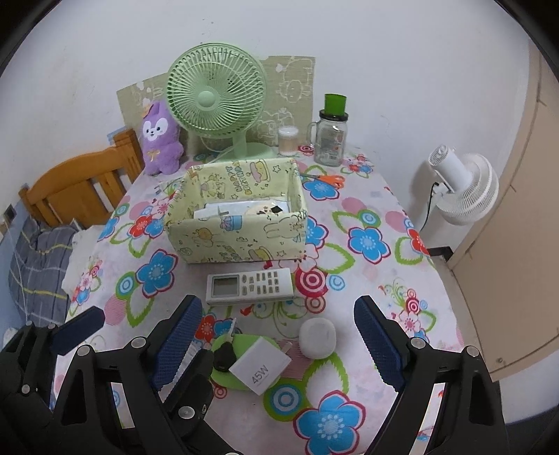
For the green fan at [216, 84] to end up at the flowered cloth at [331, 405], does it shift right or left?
right
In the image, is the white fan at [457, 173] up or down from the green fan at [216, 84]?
down
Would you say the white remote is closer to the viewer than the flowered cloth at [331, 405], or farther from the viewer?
farther
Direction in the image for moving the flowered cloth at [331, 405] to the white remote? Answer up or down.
up
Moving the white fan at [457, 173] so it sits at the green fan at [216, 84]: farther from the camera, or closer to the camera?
closer
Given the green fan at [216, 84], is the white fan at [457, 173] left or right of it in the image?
right
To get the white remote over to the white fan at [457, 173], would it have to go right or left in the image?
right
